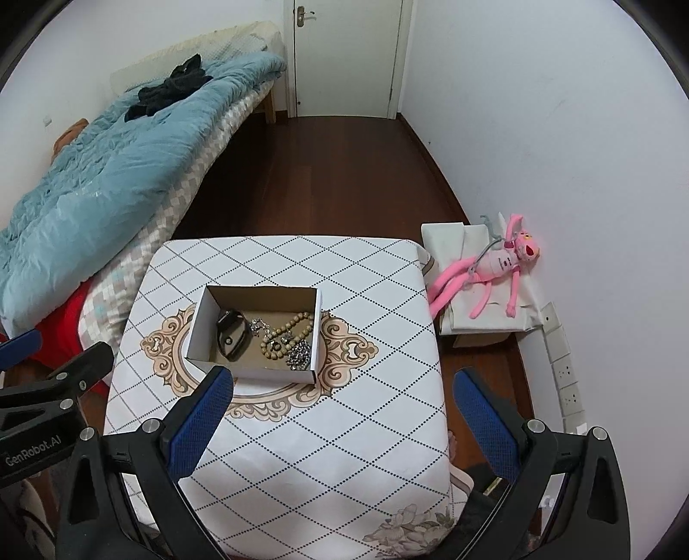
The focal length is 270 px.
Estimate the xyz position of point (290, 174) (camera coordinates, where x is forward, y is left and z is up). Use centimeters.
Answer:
(136.2, 28.5, 66.0)

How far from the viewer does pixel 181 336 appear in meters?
0.39

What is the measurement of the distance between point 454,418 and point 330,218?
958 millimetres

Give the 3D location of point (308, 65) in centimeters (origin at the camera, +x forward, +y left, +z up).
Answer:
(145.3, 25.8, 172.8)

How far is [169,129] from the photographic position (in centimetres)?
55.8

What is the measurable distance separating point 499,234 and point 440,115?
35.51 inches

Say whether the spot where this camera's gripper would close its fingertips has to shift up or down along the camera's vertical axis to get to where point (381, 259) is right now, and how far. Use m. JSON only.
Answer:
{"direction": "up", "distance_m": 0.099}

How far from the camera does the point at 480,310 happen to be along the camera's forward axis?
2.341ft

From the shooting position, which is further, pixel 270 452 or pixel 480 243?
pixel 480 243

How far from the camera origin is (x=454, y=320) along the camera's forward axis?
69.0 centimetres

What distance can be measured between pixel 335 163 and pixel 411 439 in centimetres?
148.8

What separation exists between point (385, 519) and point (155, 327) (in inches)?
18.88

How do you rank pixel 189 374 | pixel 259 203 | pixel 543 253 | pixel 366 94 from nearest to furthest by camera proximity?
pixel 189 374 → pixel 543 253 → pixel 259 203 → pixel 366 94

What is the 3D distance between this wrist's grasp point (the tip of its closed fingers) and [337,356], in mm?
264

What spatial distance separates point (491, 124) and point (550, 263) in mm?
597

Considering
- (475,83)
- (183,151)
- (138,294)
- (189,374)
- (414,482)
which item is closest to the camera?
(414,482)

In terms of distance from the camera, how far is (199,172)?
0.69 m

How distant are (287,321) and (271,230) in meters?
0.81

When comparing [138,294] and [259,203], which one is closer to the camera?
[138,294]

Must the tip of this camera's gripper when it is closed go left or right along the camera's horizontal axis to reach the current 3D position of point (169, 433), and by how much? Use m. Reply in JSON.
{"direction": "left", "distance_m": 0.055}

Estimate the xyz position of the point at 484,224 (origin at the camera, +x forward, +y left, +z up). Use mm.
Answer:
(879, -538, 258)

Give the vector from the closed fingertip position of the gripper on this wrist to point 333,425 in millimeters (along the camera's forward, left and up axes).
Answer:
(201, 13, -144)

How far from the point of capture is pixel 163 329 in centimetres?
38.9

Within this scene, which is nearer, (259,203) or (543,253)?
(543,253)

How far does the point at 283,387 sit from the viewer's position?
1.169 ft

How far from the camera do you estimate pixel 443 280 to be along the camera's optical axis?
753 millimetres

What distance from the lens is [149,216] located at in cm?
50.3
